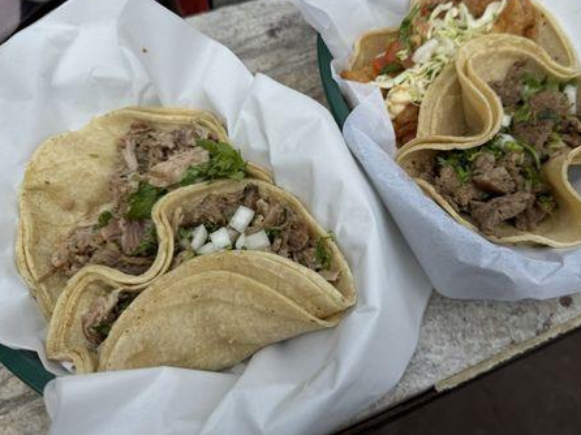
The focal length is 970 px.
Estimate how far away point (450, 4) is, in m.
0.53
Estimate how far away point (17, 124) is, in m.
0.48
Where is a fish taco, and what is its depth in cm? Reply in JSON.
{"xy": [438, 52], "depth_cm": 51.3}
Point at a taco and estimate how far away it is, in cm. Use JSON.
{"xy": [211, 287], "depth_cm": 42.9}
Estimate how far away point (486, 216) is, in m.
0.47
